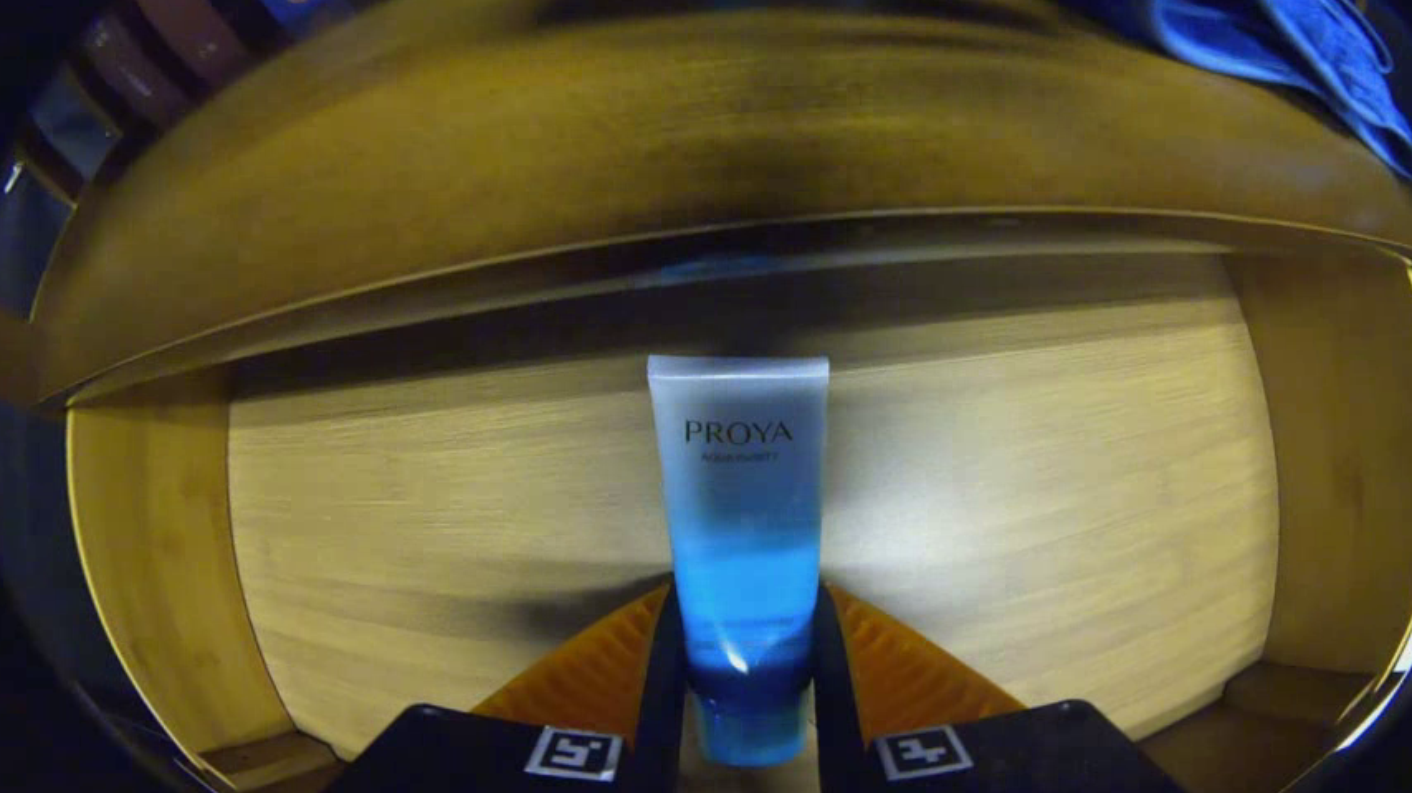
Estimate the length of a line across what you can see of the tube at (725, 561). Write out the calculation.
Actual size ≈ 3.2 cm
Opposite edges: (671, 561), (820, 562)
Size in pixels = √((820 − 671)² + (562 − 561)²) = 149 px
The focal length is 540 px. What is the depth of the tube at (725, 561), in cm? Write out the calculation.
Depth = focal length × actual size / size in pixels = 540 × 3.2 / 149 = 11.6 cm
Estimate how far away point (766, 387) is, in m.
0.10
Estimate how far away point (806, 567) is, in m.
0.11
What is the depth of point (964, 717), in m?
0.07
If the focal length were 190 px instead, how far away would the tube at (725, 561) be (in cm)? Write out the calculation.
Depth = focal length × actual size / size in pixels = 190 × 3.2 / 149 = 4.1 cm
